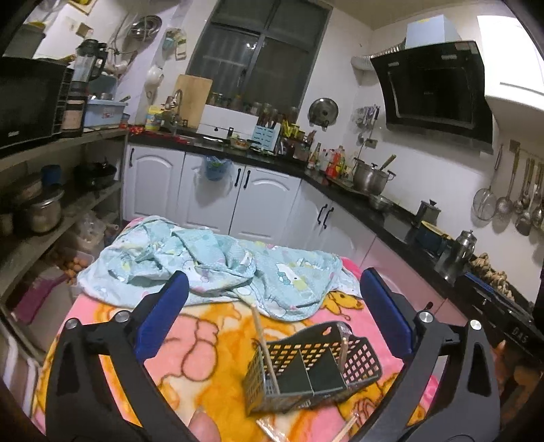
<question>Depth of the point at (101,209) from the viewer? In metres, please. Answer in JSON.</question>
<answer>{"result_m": 1.07}</answer>
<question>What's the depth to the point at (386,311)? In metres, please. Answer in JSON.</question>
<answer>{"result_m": 0.08}</answer>
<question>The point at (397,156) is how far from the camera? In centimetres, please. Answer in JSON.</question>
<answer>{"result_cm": 130}</answer>
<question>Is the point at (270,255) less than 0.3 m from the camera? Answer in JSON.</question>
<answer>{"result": false}</answer>
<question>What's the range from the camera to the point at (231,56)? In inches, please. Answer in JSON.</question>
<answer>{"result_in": 62}</answer>
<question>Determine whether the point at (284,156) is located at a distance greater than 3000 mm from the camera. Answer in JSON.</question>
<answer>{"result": false}</answer>
